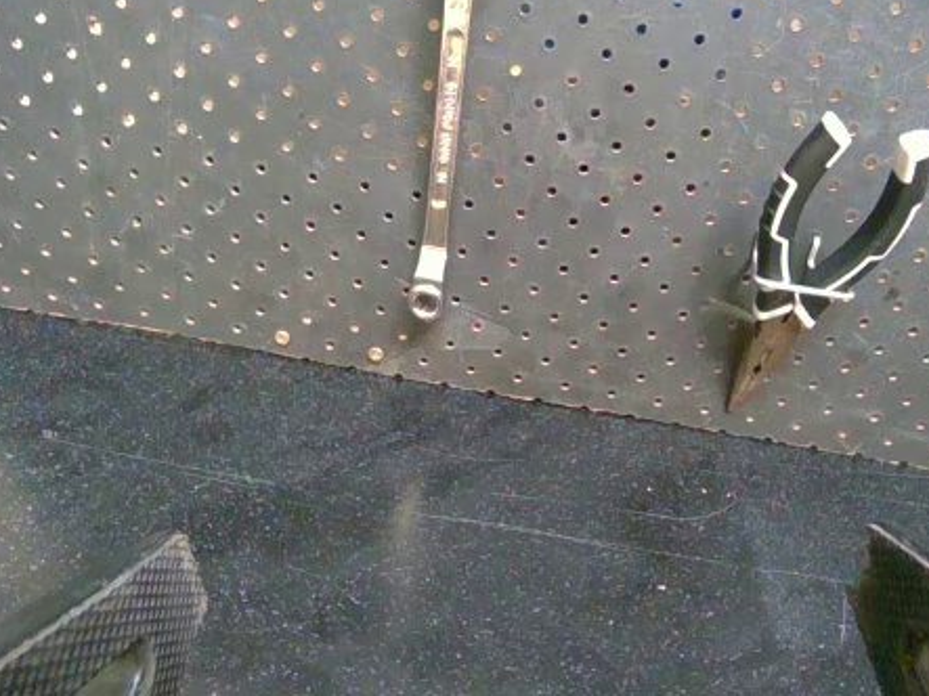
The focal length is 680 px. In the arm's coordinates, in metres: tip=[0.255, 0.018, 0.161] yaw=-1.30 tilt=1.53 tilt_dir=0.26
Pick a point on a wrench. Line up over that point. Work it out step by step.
Wrench: pixel (443, 135)
Going straight down, the gripper lands: below the picture
Gap right in the picture: about -0.046 m
Gap up in the picture: about 0.243 m
Picture right, in the arm's axes = (cos(yaw), sin(yaw)) = (cos(-1.30), sin(-1.30)) = (0.267, -0.964)
Picture up, in the arm's axes = (-sin(yaw), cos(yaw)) = (0.964, 0.267)
Move = gap right * picture right + gap up * picture up = -0.046 * (0.267, -0.964) + 0.243 * (0.964, 0.267) = (0.222, 0.109) m
New position = tip + move = (0.255, 0.018) + (0.222, 0.109) = (0.477, 0.127) m
Distance to move = sqrt(0.222^2 + 0.109^2) = 0.247 m
Lined up already (within 0.02 m)? 0.247 >= 0.02, so no
